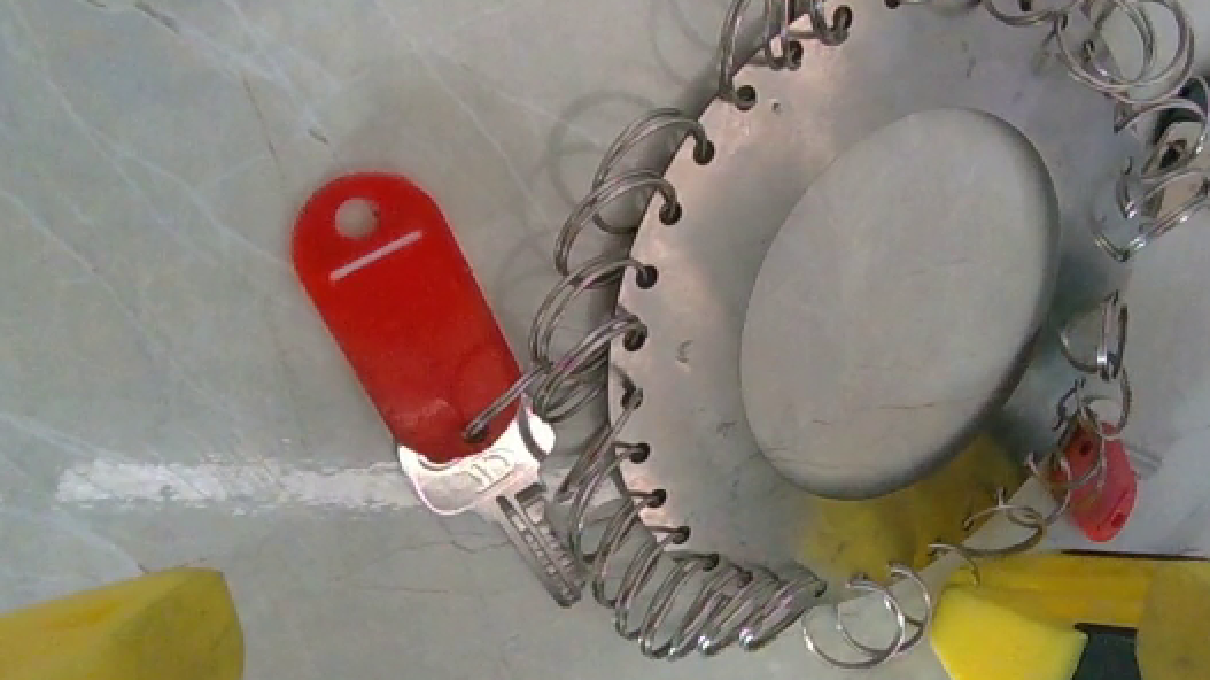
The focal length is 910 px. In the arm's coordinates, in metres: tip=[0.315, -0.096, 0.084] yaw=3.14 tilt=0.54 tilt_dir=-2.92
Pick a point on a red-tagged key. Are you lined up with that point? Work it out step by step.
Red-tagged key: at (384, 274)
Where the gripper would land: (484, 382)
Offset right in the image ≈ -0.013 m
Offset up in the image ≈ 0.021 m
Image right, in the arm's axes = (cos(yaw), sin(yaw)) = (cos(3.14), sin(3.14)) = (-1.000, 0.002)
Image up, in the arm's axes = (-sin(yaw), cos(yaw)) = (-0.002, -1.000)
Move = offset right × image right + offset up × image up = -0.013 × (-1.000, 0.002) + 0.021 × (-0.002, -1.000) = (0.013, -0.021) m
Target = tip + move = (0.315, -0.096) + (0.013, -0.021) = (0.328, -0.117) m
Distance to move = √(0.013² + (-0.021)²) = 0.025 m
Lined up (within 0.02 m)? 0.025 ≥ 0.02, so no
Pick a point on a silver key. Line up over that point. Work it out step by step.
Silver key: at (497, 481)
Where the gripper would land: (484, 382)
Offset right in the image ≈ 0.002 m
Offset up in the image ≈ -0.021 m
Image right, in the arm's axes = (cos(yaw), sin(yaw)) = (cos(3.14), sin(3.14)) = (-1.000, 0.002)
Image up, in the arm's axes = (-sin(yaw), cos(yaw)) = (-0.002, -1.000)
Move = offset right × image right + offset up × image up = 0.002 × (-1.000, 0.002) + (-0.021) × (-0.002, -1.000) = (-0.002, 0.021) m
Target = tip + move = (0.315, -0.096) + (-0.002, 0.021) = (0.313, -0.075) m
Distance to move = √((-0.002)² + 0.021²) = 0.021 m
Lined up to begin with (within 0.02 m)? 0.021 ≥ 0.02, so no
